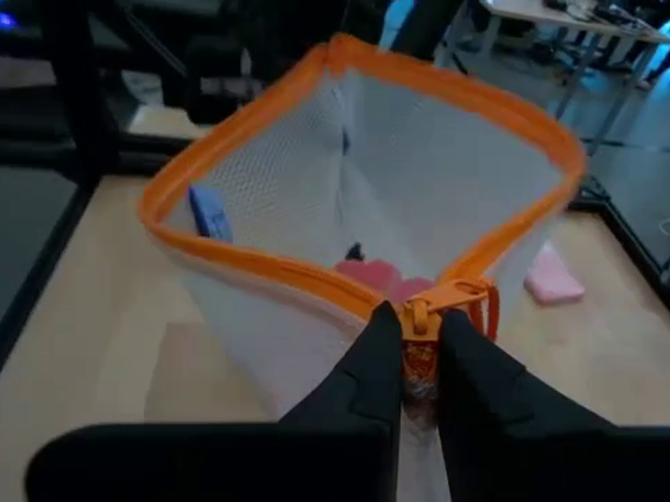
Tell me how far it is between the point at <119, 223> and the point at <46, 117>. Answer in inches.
8.5 inches.
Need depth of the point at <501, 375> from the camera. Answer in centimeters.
6.9 centimeters.
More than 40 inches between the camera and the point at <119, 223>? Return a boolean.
False
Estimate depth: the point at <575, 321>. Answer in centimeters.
52.0 centimeters.
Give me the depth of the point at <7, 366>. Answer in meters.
0.402 meters.
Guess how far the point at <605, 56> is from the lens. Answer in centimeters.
368.4 centimeters.
